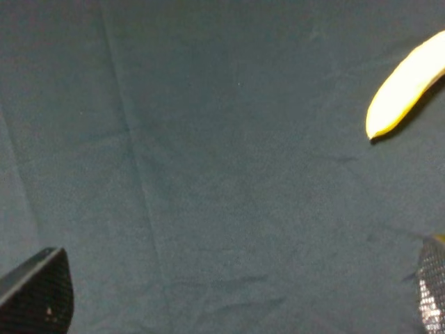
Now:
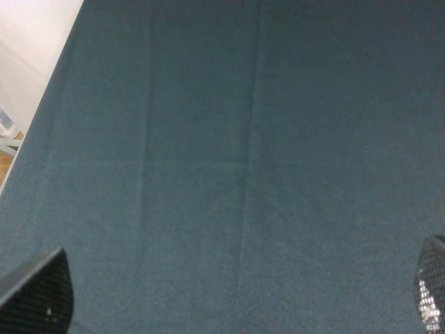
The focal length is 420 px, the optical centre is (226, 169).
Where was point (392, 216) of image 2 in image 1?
[279, 136]
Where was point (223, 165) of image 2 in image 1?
[104, 142]
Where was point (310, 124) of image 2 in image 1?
[178, 72]
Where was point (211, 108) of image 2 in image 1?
[71, 86]
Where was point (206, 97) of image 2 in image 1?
[62, 76]
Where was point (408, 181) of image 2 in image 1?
[284, 98]
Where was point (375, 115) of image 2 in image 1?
[237, 44]
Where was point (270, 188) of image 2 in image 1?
[159, 149]
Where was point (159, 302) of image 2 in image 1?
[84, 300]
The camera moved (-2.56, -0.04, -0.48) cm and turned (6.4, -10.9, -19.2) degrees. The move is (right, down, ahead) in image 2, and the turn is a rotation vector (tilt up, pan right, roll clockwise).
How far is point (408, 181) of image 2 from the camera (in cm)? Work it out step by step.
In image 1: (284, 98)
Lens distortion: small
With the camera's turn undone = (284, 98) rotated by (-6.4, 10.9, 19.2) degrees = (380, 180)
Shift in x = 380 − 408 = -28 px
Pixels from centre = 380 − 226 = 154 px
Depth = (focal length × move right − pixels from centre × move ahead) / shift = (420 × (-2.56) − 154 × (-0.48)) / (-28) = (-1075.2 − (-73.92)) / (-28) = -1001.28 / (-28) = 35.8 cm
